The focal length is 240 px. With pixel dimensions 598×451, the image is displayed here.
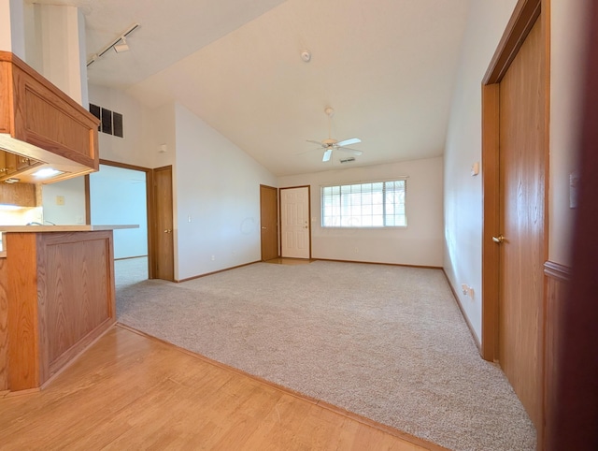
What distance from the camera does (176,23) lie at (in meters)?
2.76

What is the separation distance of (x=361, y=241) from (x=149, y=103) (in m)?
5.24

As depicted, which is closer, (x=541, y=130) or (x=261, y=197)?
(x=541, y=130)

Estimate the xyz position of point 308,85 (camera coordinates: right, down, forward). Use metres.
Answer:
(0.15, -2.14, 3.63)

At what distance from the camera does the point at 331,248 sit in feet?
20.5

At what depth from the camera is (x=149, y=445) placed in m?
1.10

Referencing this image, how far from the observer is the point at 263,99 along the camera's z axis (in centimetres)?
404

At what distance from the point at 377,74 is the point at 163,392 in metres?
4.10

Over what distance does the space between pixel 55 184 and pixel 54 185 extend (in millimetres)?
19

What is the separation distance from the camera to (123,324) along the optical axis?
2473mm

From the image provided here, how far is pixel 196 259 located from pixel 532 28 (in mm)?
4857

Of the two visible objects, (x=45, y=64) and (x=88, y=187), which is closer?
(x=45, y=64)

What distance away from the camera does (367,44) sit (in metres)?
2.92

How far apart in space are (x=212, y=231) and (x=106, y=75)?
298 cm

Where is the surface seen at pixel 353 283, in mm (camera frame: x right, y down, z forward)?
(925, 973, 4012)

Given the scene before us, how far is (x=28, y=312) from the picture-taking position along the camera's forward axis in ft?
4.93

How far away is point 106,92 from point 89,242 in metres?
3.34

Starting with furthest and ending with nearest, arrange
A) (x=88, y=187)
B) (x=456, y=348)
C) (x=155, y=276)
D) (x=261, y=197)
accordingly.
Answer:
(x=261, y=197) > (x=155, y=276) > (x=88, y=187) > (x=456, y=348)

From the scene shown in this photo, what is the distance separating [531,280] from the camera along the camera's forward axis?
1.23 metres

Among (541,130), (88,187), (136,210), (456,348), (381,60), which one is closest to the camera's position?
(541,130)

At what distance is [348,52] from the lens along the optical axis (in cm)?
304

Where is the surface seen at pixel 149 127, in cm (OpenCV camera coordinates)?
(-282, -185, 449)

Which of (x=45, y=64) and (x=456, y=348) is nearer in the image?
(x=456, y=348)
